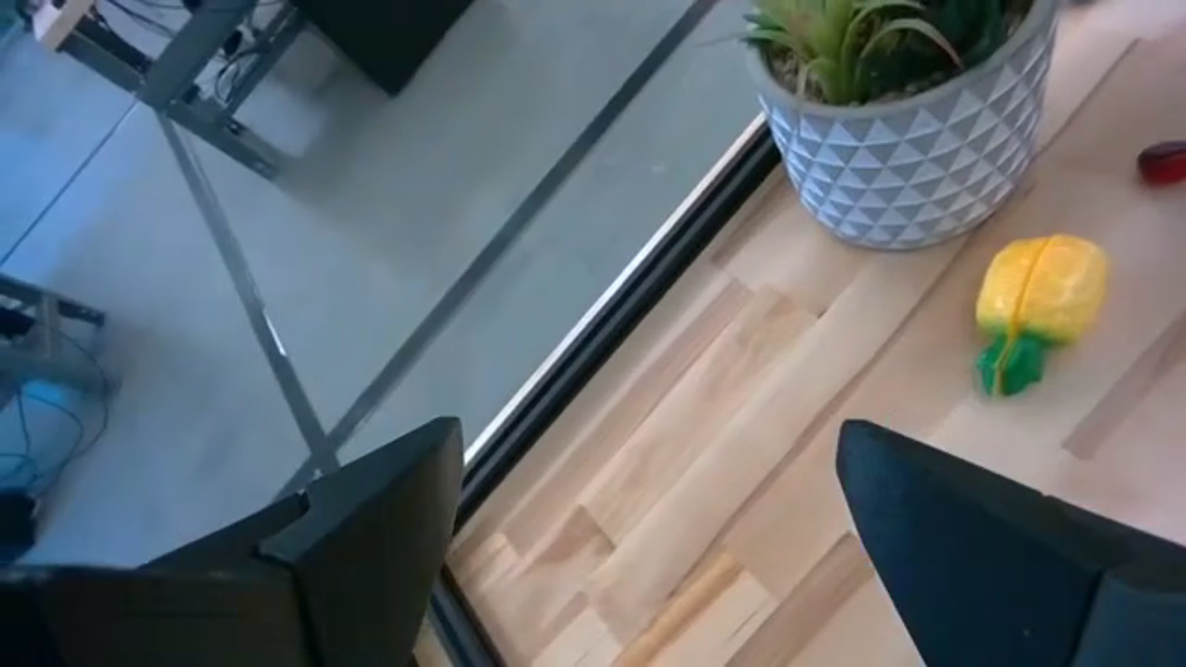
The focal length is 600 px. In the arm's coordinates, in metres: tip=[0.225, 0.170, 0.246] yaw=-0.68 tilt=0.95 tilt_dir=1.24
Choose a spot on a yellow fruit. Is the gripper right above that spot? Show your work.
Yellow fruit: pixel (1042, 295)
Where the gripper would land: (832, 593)
Gap right in the image ≈ 0.121 m
Gap up in the image ≈ 0.114 m
Image right, in the arm's axes = (cos(yaw), sin(yaw)) = (cos(-0.68), sin(-0.68)) = (0.778, -0.629)
Image up, in the arm's axes = (-sin(yaw), cos(yaw)) = (0.629, 0.778)
Move = gap right · image right + gap up · image up = 0.121 · (0.778, -0.629) + 0.114 · (0.629, 0.778) = (0.166, 0.013) m
New position = tip + move = (0.225, 0.170) + (0.166, 0.013) = (0.391, 0.183) m
Distance to move = √(0.166² + 0.013²) = 0.167 m
Lined up (within 0.02 m)? 0.167 ≥ 0.02, so no
